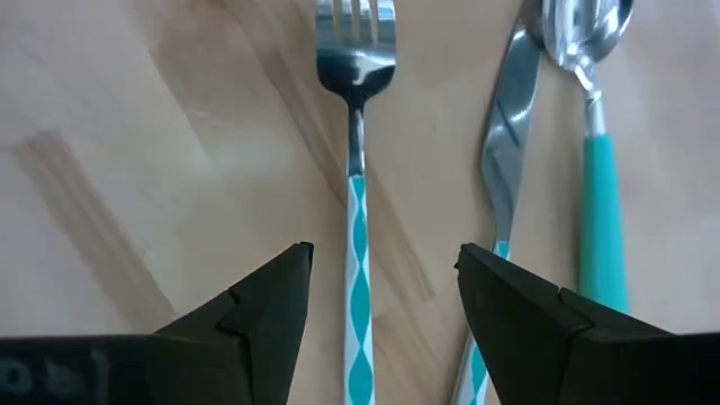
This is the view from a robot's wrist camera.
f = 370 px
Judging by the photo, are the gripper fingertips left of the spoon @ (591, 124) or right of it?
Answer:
Left.
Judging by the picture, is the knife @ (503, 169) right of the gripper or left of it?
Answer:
Right.
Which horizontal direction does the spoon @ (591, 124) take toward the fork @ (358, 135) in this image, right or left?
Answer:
Left.
